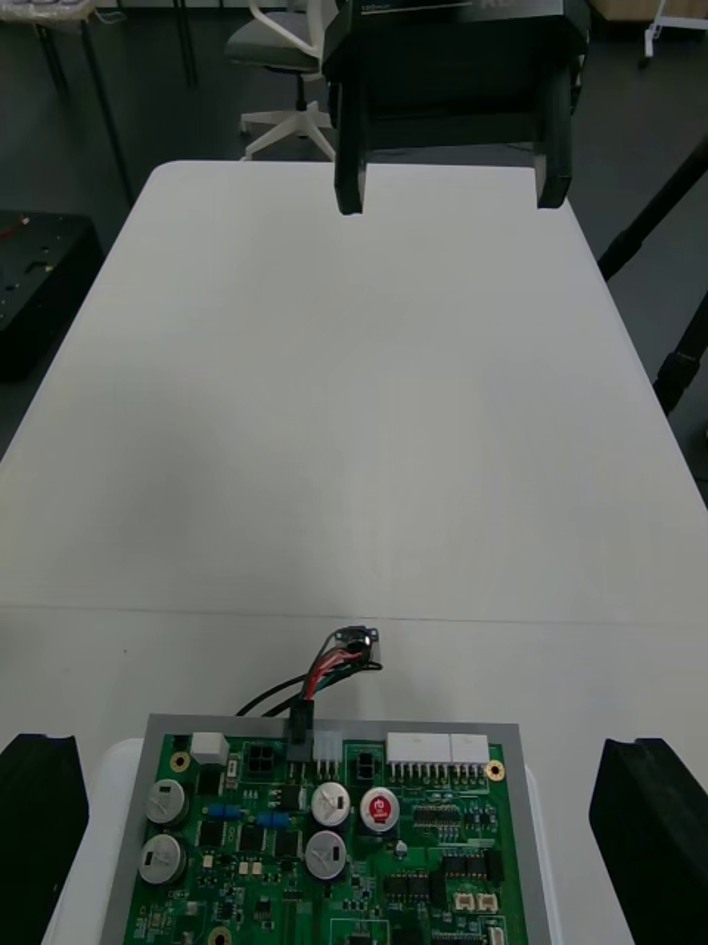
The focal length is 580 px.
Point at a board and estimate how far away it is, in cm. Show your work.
Position in the image: (450, 858)
Opposite edges: (145, 840), (514, 840)
Size in pixels = 514 - 145 = 369 px
Physical size ≈ 16.6 cm
Distance = focal length * physical size / size in pixels = 580 * 16.6 / 369 = 26.1 cm
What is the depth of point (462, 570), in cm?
52.4
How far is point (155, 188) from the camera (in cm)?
99.6
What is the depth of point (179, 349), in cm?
71.7
